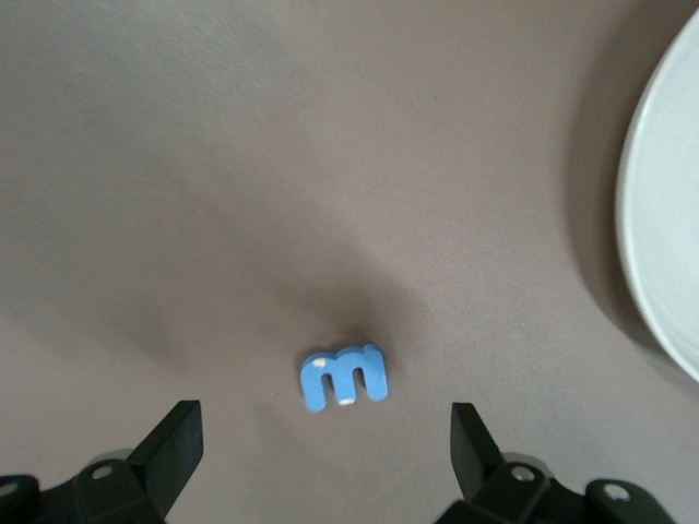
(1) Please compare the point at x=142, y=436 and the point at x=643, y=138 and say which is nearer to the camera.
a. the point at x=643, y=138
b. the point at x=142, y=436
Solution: a
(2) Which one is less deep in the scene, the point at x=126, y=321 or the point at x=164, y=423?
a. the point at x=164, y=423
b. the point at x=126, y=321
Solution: a
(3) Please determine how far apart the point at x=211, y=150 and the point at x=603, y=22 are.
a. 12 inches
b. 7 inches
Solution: b
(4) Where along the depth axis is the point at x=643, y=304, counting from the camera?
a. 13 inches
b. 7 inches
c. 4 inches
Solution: b
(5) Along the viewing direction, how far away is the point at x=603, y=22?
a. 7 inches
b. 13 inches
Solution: a
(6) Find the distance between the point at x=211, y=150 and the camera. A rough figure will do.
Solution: 7 inches
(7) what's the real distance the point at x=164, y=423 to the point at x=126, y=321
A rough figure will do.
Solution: 3 inches
